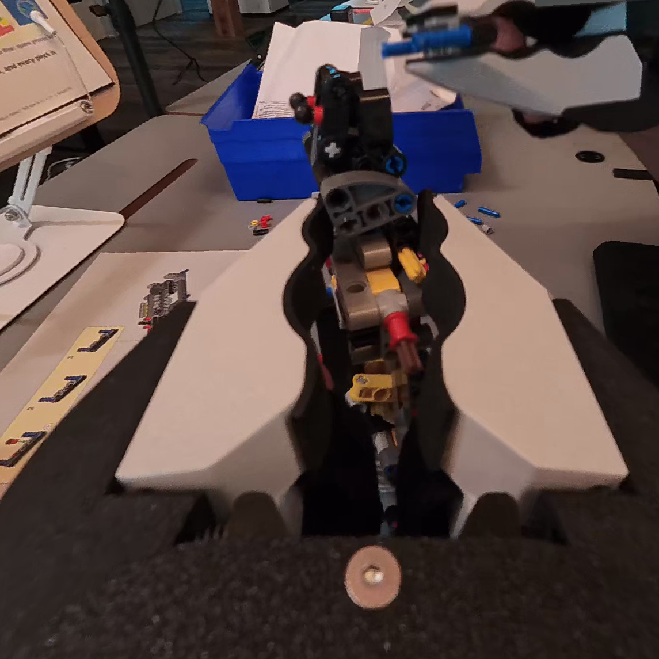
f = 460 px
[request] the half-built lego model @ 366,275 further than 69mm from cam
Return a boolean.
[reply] True
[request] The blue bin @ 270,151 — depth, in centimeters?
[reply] 48.3
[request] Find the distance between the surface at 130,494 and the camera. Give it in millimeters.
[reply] 69
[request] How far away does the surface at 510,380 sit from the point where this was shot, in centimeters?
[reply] 7.7
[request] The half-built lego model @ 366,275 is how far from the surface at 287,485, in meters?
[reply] 0.068
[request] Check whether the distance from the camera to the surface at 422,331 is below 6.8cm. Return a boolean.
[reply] False
